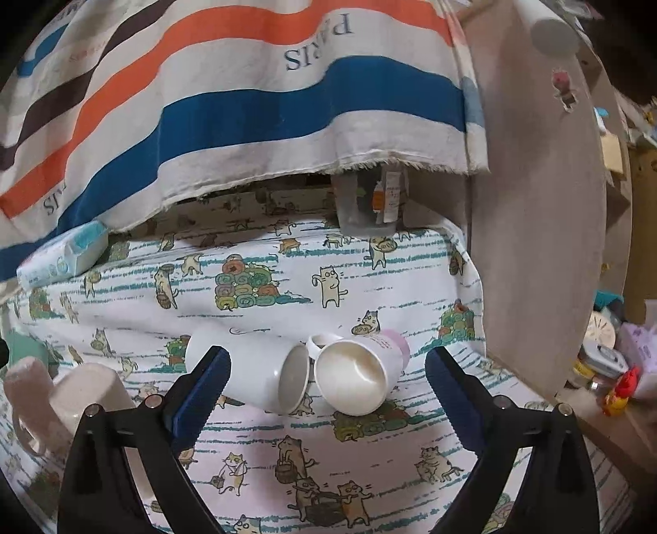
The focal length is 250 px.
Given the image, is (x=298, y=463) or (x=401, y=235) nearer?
(x=298, y=463)

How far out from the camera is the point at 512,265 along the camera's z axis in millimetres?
247

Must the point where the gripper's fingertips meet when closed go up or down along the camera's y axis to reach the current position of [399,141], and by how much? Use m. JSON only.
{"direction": "up", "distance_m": 0.161}

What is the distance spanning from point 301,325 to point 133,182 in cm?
30.2

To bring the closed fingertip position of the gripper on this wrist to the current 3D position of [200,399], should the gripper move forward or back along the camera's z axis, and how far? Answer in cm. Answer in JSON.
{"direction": "back", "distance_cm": 5.4}

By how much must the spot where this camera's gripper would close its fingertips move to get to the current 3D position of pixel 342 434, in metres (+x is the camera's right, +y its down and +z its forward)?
(0.012, 0.109, 0.070)

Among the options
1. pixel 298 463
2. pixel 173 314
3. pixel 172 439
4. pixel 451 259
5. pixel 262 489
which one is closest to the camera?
pixel 172 439

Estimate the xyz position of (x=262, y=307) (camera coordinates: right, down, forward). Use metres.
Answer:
(-0.076, 0.036, 0.286)

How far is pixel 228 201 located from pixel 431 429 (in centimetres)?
43.1

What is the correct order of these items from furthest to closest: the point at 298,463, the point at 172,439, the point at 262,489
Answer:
the point at 298,463, the point at 262,489, the point at 172,439

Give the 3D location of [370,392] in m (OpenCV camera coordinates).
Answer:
(0.047, 0.130, 0.261)

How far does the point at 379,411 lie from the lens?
225 mm

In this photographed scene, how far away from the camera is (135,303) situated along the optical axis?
9.76 inches

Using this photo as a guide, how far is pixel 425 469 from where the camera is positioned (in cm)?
15.0

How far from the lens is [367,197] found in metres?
0.271

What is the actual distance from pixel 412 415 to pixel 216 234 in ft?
1.123

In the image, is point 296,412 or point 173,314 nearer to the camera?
point 296,412

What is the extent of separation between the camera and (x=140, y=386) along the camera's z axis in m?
0.241

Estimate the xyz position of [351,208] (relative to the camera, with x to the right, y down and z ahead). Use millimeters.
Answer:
(27, -79, 285)

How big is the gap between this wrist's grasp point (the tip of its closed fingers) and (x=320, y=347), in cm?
13.7

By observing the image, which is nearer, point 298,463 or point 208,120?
point 298,463

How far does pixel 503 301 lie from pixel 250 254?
316mm

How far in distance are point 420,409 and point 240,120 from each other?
13.92 inches

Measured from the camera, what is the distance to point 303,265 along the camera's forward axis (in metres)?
0.286

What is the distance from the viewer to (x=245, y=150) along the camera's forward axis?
0.234 m

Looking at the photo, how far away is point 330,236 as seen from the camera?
0.976ft

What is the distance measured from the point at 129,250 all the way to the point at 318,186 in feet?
1.124
